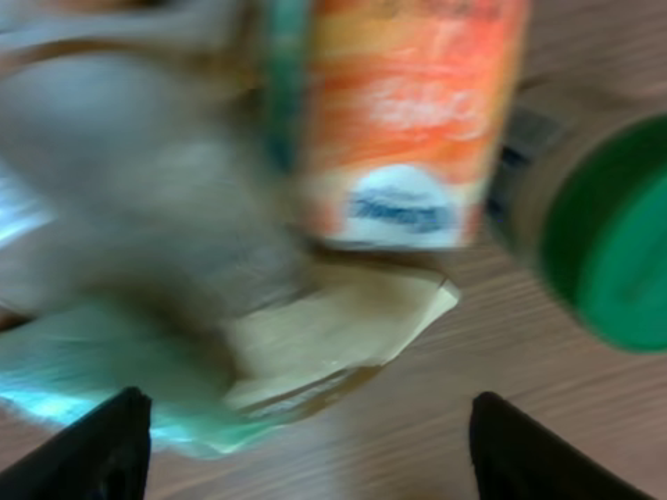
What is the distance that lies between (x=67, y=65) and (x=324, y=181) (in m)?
0.093

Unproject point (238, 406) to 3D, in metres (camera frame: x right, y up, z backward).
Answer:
(-0.036, -0.059, -0.170)

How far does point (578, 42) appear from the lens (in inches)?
6.79

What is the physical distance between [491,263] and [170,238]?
144mm

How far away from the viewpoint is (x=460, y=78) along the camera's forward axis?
11.5 centimetres

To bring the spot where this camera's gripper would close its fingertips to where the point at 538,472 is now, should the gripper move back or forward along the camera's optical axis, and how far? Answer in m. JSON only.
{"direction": "back", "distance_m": 0.027}

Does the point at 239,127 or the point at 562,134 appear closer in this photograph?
the point at 562,134

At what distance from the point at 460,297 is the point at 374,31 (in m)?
0.146

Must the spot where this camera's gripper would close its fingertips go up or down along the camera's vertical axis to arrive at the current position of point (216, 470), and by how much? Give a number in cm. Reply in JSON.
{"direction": "down", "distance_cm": 8.9}

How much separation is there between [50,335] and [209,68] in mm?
117

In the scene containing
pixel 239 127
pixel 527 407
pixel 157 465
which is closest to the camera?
pixel 239 127

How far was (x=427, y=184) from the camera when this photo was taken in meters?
0.128

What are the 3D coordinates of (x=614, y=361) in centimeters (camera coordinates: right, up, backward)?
(16.5, -6.5, -26.7)

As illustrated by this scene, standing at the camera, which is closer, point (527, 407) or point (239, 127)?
point (239, 127)

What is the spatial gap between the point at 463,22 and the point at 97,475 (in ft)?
0.400

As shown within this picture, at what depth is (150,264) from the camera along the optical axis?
0.172 meters

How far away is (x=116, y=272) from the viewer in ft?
0.562

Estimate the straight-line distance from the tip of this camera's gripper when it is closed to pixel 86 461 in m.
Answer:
0.044

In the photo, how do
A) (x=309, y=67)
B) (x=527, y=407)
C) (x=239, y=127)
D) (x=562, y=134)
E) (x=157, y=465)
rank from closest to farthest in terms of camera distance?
(x=309, y=67)
(x=562, y=134)
(x=239, y=127)
(x=157, y=465)
(x=527, y=407)

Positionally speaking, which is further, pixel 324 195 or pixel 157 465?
pixel 157 465

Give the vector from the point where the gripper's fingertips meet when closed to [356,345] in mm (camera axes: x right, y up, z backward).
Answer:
(11, 0, -70)

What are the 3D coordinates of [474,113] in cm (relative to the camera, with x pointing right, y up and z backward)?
(3.7, 3.6, -12.0)

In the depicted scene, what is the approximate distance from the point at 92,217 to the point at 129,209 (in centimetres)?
1.4

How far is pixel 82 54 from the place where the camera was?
140 mm

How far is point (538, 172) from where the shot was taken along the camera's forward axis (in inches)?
5.37

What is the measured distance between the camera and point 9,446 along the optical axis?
0.710 feet

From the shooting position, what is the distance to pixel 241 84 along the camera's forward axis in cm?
15.4
